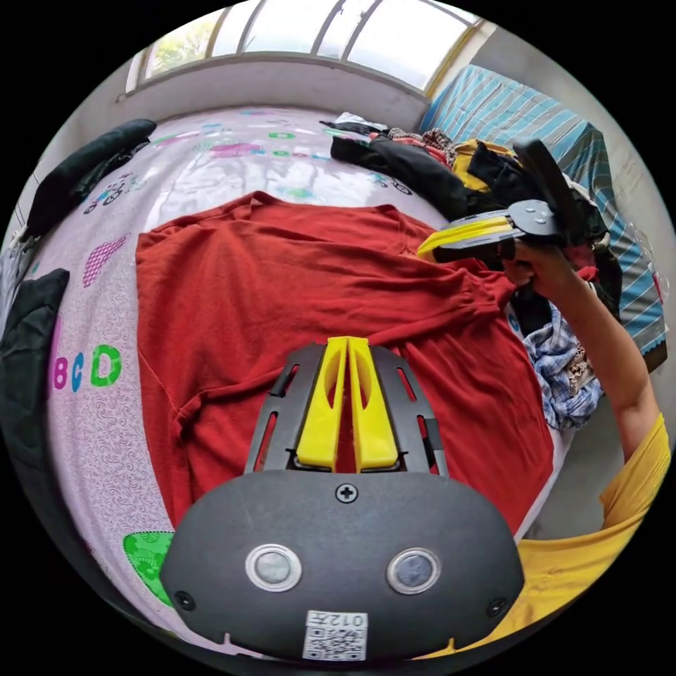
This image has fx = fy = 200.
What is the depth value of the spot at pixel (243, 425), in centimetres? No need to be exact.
roughly 17 centimetres
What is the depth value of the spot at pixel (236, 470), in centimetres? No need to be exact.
roughly 15 centimetres
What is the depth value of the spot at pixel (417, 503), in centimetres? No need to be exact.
roughly 4 centimetres
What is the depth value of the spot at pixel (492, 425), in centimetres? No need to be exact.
roughly 26 centimetres
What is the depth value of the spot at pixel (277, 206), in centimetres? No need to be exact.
roughly 30 centimetres
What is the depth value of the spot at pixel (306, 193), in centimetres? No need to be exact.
roughly 35 centimetres
